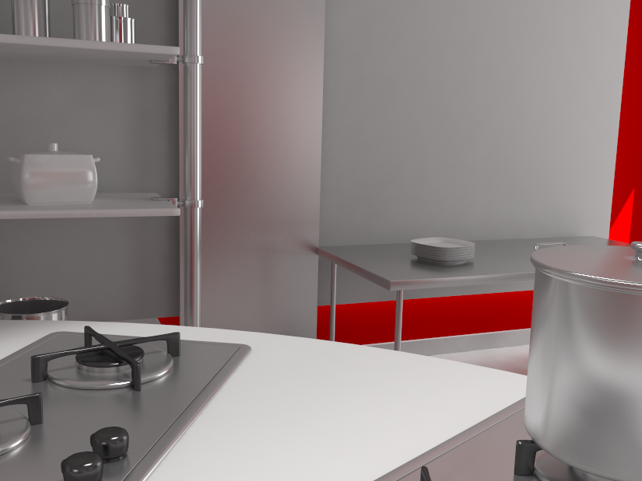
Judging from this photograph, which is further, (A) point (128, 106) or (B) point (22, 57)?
(A) point (128, 106)

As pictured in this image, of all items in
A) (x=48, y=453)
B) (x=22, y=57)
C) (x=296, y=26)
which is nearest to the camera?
(x=48, y=453)

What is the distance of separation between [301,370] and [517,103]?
9.07 feet

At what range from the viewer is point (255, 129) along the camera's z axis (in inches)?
111

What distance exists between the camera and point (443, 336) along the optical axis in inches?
148

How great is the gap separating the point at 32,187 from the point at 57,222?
0.49 meters

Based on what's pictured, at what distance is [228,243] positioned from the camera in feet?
9.36

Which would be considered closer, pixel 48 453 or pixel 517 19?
pixel 48 453

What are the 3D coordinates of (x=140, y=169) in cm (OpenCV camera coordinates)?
(-71, -28, 275)

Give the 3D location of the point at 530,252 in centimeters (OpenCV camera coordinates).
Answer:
(92, 5, 303)

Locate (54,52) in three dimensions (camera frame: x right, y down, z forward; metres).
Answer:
(-0.85, -0.60, 2.22)

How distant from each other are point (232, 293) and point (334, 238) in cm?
53

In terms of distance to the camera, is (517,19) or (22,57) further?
(517,19)

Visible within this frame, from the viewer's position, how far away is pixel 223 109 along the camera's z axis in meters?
2.76

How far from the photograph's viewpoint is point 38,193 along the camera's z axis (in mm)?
2215

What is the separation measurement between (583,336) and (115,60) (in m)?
2.21

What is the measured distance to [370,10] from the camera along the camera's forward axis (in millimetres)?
2989

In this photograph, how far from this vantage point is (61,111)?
2.61 meters

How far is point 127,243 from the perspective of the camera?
109 inches

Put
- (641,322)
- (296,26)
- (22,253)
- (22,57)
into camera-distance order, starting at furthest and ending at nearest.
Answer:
(296,26), (22,253), (22,57), (641,322)

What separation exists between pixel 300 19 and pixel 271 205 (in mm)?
770

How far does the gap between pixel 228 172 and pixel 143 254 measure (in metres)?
0.48

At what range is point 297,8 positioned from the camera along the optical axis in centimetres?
280
